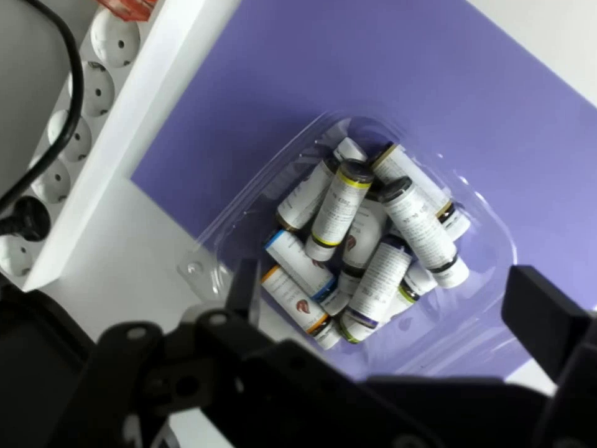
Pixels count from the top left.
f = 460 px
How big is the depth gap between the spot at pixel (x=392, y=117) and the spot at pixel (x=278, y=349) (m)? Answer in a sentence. Relative to the spot at pixel (x=278, y=349), the spot at pixel (x=392, y=117) is further back by 0.226 m.
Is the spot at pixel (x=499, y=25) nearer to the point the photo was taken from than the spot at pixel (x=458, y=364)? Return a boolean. true
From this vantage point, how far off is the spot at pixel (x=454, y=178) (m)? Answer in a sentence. The z-distance from the camera to the spot at pixel (x=454, y=178) is 0.320 m.
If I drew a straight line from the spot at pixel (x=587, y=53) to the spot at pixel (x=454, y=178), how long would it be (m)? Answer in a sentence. The vector from the spot at pixel (x=587, y=53) to the spot at pixel (x=454, y=178) has a length of 0.107 m.
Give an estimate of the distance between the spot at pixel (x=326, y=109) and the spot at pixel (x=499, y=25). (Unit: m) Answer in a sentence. Measured in 3D, the distance from the spot at pixel (x=326, y=109) to the spot at pixel (x=499, y=25) is 0.123 m.
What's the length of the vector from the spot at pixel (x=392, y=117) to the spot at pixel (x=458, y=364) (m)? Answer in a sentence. From the spot at pixel (x=392, y=117) to the spot at pixel (x=458, y=364) it is 0.194 m.
